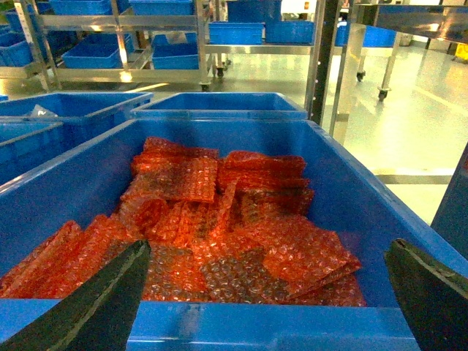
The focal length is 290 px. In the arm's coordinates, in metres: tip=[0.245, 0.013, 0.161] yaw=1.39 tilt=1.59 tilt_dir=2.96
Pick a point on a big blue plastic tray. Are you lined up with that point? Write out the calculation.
Big blue plastic tray: pixel (80, 186)
Going straight down, the gripper lands at: (258, 340)
Error right in the picture ≈ -0.208 m
Error up in the picture ≈ 0.232 m
Picture right, in the arm's axes = (cos(yaw), sin(yaw)) = (cos(1.39), sin(1.39)) = (0.180, 0.984)
Picture up, in the arm's axes = (-sin(yaw), cos(yaw)) = (-0.984, 0.180)
Move = error right · picture right + error up · picture up = -0.208 · (0.180, 0.984) + 0.232 · (-0.984, 0.180) = (-0.266, -0.163) m
Target = tip + move = (0.245, 0.013) + (-0.266, -0.163) = (-0.021, -0.150) m
Length of the move = √((-0.266)² + (-0.163)²) = 0.312 m
Lined up (within 0.02 m)? 0.312 ≥ 0.02, so no
